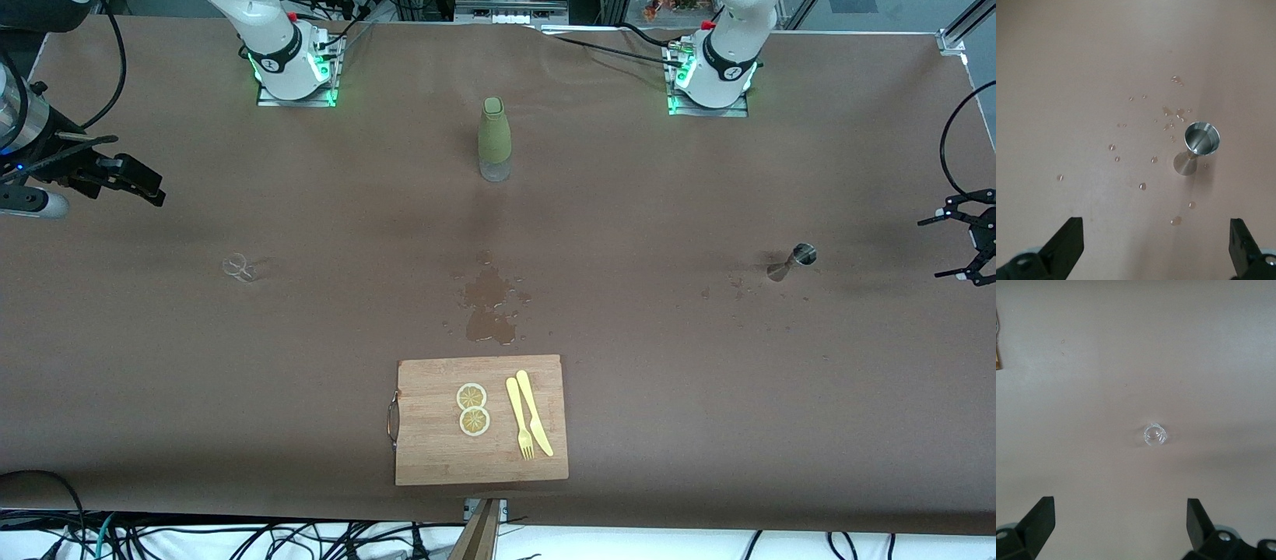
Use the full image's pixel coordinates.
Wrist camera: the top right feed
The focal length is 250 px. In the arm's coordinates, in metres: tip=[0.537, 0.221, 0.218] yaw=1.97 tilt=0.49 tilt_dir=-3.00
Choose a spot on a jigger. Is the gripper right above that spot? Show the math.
Jigger: at (1197, 145)
Where the gripper would land: (1146, 226)
Offset right in the image: about 0.064 m
Offset up in the image: about 0.103 m
Image right, in the arm's axes = (cos(yaw), sin(yaw)) = (cos(1.97), sin(1.97)) = (-0.389, 0.921)
Image up, in the arm's axes = (-sin(yaw), cos(yaw)) = (-0.921, -0.389)
Move = offset right * image right + offset up * image up = 0.064 * (-0.389, 0.921) + 0.103 * (-0.921, -0.389) = (-0.120, 0.019) m
Target = tip + move = (0.537, 0.221) + (-0.120, 0.019) = (0.417, 0.240) m
Length of the move = sqrt((-0.120)^2 + 0.019^2) = 0.121 m
Lined up (within 0.02 m)? 0.121 >= 0.02, so no
